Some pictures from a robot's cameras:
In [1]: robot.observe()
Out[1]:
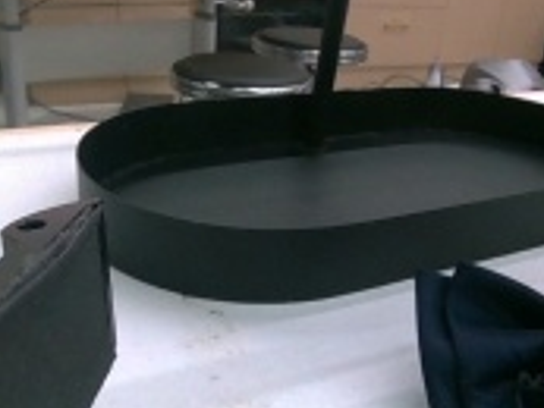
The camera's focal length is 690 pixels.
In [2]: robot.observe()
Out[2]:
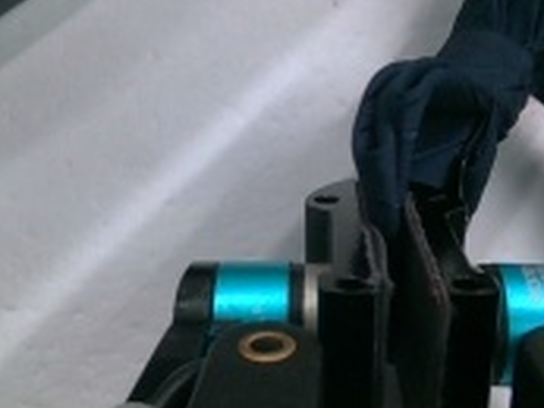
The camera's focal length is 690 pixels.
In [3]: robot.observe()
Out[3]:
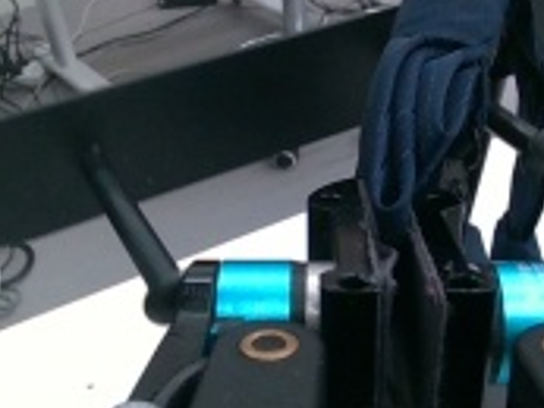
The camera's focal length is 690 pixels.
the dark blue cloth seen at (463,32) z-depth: 105 millimeters.
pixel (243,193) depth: 1474 millimeters.
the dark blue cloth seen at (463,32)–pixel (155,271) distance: 59 millimeters.
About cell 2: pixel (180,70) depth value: 133 millimeters.
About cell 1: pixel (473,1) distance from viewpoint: 3345 millimeters.
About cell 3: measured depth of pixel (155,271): 88 millimeters.
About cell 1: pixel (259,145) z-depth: 392 millimeters.
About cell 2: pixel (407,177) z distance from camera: 100 millimeters.
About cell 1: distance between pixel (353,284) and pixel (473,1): 3401 millimeters.
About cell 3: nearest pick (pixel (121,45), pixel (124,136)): Pixel (124,136).
